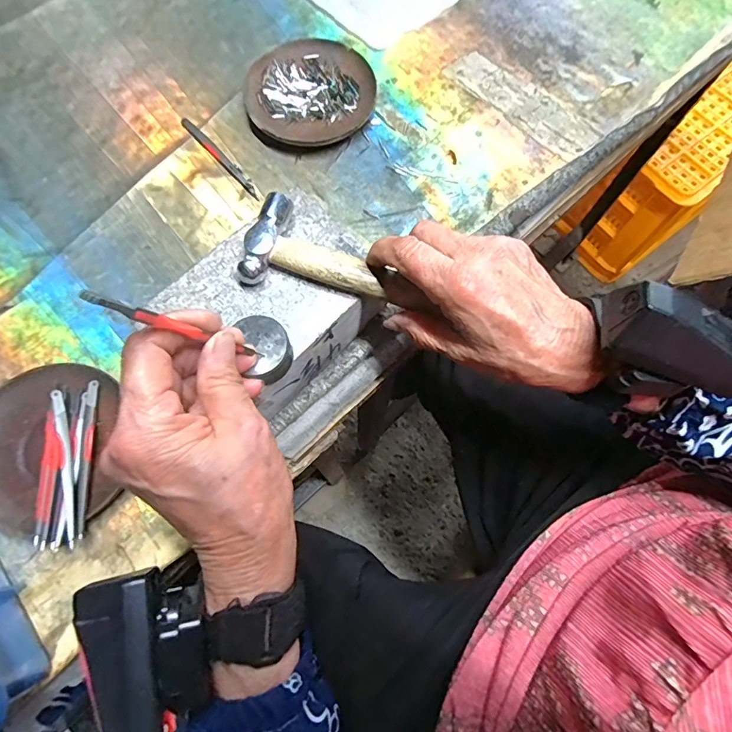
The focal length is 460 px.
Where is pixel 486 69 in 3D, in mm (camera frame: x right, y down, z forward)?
(114, -281, 439)

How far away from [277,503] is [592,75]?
0.481 meters

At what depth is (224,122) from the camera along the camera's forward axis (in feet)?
1.352

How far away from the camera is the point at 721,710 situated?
6.23 inches

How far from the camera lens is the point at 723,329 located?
0.205 meters

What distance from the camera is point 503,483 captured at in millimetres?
418

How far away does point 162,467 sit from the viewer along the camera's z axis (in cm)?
18.2

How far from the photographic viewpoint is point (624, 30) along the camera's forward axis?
45.5 cm

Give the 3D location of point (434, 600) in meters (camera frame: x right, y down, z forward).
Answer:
(0.057, 0.196, 0.388)

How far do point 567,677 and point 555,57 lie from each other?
1.653 ft

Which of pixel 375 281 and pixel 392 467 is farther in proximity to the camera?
pixel 392 467

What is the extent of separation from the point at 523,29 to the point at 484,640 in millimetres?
533

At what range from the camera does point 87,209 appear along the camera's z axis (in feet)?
1.276

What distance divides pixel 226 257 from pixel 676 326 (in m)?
0.256

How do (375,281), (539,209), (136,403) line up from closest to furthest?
(136,403) → (375,281) → (539,209)

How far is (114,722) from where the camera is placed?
16.9 centimetres

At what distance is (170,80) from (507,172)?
1.043 ft

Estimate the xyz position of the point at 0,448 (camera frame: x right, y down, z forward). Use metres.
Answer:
(-0.254, 0.057, 0.322)

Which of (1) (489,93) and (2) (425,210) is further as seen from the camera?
(1) (489,93)

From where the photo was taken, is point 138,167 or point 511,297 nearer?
point 511,297

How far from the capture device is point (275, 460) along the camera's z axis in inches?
8.18

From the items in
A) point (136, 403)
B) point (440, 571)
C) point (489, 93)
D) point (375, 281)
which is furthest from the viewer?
point (440, 571)

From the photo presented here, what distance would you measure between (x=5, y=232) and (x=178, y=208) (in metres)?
0.139
